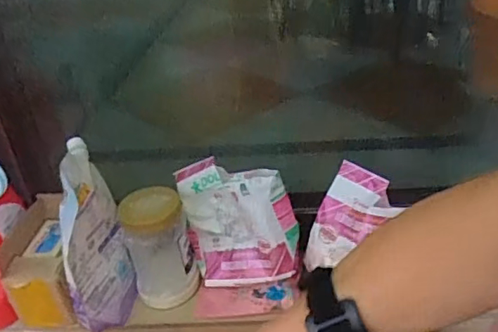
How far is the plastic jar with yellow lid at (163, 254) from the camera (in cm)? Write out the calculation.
Endpoints: (142, 188), (174, 307)
Real span ≈ 19.4 cm
Span in pixels = √((174 − 142)² + (307 − 188)²) = 123 px
Focal length ≈ 530 px
Depth = focal length × real span / span in pixels = 530 × 19.4 / 123 = 83.6 cm
